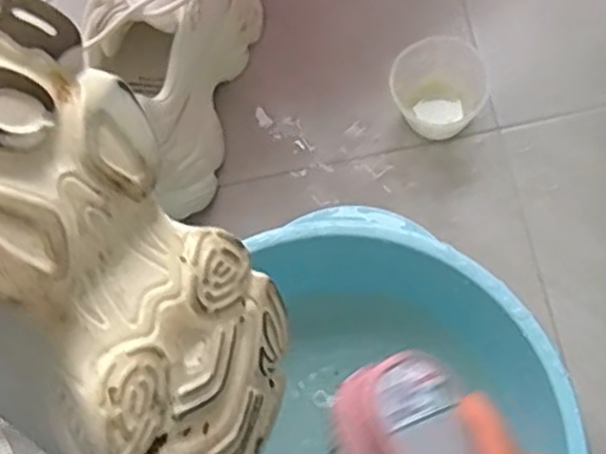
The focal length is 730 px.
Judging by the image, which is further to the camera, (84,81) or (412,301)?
(412,301)

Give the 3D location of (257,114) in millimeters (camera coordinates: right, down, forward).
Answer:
(-37, -94, 611)

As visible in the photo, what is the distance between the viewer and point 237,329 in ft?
1.071

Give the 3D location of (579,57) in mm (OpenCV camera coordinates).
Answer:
(241, -148, 605)

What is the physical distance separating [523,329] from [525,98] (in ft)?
0.757

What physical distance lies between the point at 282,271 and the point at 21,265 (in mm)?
257

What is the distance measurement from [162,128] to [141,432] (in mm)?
282

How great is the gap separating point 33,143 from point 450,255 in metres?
0.286

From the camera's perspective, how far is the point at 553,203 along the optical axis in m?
0.556

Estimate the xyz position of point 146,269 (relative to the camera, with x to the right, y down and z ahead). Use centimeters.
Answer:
(-6.1, 1.7, 29.7)

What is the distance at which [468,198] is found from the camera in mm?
574

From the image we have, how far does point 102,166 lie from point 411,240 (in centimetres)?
24.5

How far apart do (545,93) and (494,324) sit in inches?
8.95

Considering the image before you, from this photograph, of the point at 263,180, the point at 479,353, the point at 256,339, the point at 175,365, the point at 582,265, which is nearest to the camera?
the point at 175,365

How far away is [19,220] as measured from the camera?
249mm

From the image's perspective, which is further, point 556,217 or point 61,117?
point 556,217

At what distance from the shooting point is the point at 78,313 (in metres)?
0.274

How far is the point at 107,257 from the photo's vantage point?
287 millimetres

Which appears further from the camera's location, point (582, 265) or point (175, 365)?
point (582, 265)

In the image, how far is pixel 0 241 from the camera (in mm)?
243

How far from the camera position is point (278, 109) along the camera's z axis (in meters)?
0.613

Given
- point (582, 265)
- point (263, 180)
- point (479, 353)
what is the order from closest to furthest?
point (479, 353)
point (582, 265)
point (263, 180)

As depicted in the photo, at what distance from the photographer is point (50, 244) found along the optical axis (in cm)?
25.7
